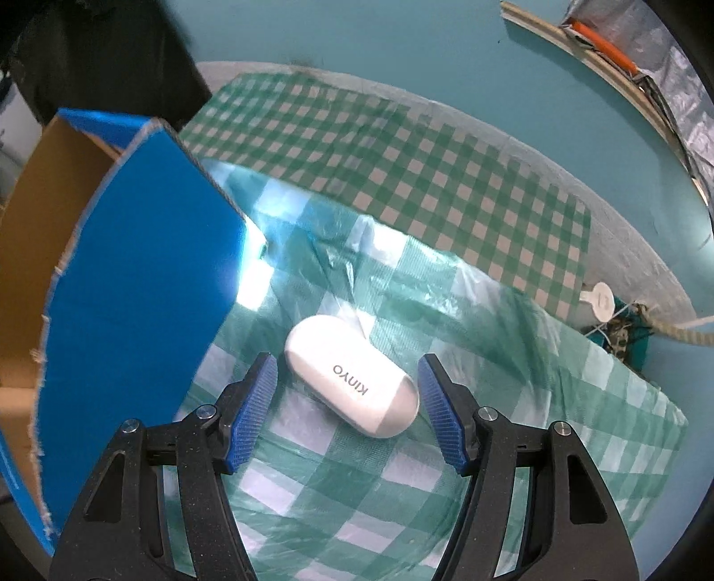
Now determine: pixel (x=538, y=157) or pixel (x=185, y=142), which is farther from the camera? Answer in a sentence.
=> Of the pair pixel (x=538, y=157) and pixel (x=185, y=142), the one farther out is pixel (x=185, y=142).
What's the camera-distance offset of pixel (x=404, y=292) beyond pixel (x=393, y=389)? Answer in a sentence.
=> The depth of pixel (x=404, y=292) minus the depth of pixel (x=393, y=389) comes out to 1.3 inches.
Would you say pixel (x=211, y=195) lies more than 2 inches from where the camera is?
=> Yes.
